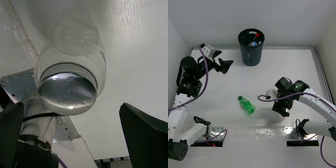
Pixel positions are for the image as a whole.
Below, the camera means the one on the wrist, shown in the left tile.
**Question:** gripper axis vs the silvery-topped bottle near (69, 84): inside 0.05 m? Answer yes or no.
**Answer:** yes

**Question:** distance from camera to the silvery-topped bottle near (69, 84)?
**Answer:** 0.138 m

